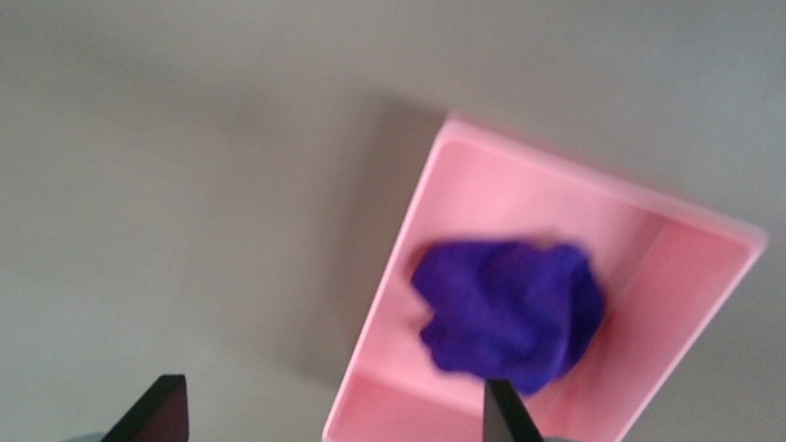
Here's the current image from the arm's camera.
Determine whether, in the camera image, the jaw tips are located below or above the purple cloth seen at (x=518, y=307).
below

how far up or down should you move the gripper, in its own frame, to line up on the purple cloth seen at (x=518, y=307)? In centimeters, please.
down: 6.4

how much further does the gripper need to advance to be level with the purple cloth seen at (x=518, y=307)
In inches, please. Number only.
11.0

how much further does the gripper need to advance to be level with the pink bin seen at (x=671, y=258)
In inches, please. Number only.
10.3

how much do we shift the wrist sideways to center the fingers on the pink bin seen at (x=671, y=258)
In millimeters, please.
right: 267

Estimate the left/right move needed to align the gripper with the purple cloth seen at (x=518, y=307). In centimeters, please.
right: 14.1

